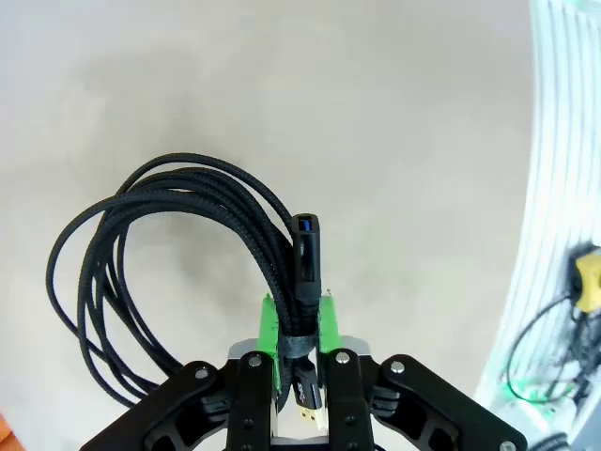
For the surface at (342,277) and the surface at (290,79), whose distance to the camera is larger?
the surface at (342,277)
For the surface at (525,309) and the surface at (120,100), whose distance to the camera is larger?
the surface at (525,309)
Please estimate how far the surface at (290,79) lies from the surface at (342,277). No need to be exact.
around 14 centimetres
